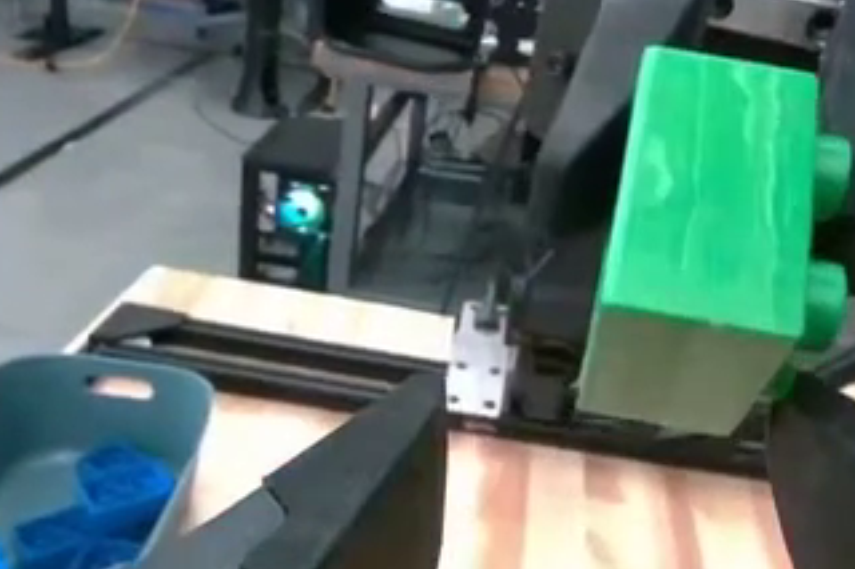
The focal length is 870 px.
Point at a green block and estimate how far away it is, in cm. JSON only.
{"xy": [704, 233], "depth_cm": 8.6}
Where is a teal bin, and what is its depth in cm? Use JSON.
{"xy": [36, 474], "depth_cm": 59.3}
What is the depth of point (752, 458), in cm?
74.4
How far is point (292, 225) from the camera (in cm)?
238.7
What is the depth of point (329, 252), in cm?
240.6
